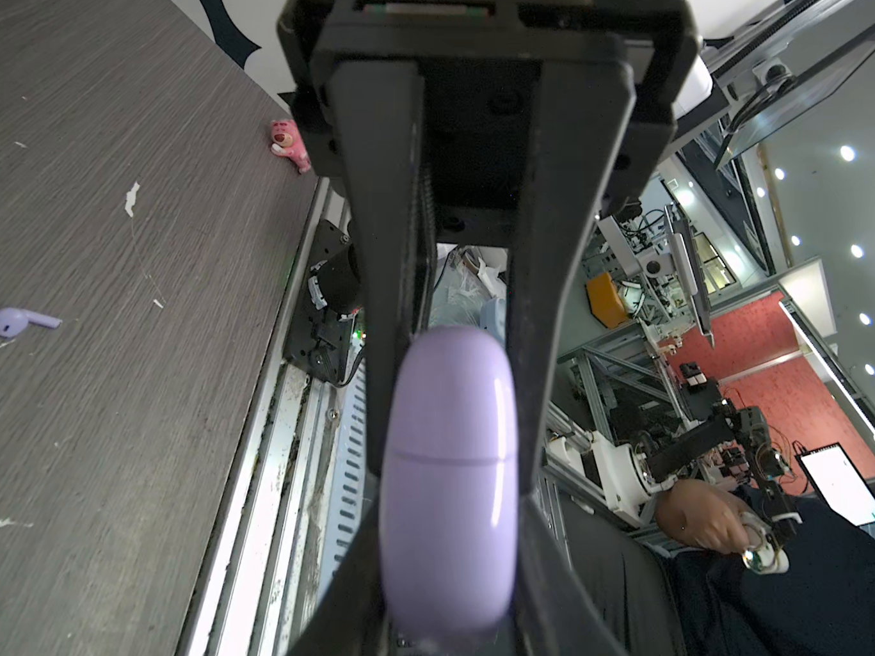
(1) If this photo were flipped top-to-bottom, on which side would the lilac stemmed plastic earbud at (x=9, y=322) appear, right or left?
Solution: left
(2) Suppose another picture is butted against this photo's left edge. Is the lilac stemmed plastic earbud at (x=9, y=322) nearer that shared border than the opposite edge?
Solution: yes
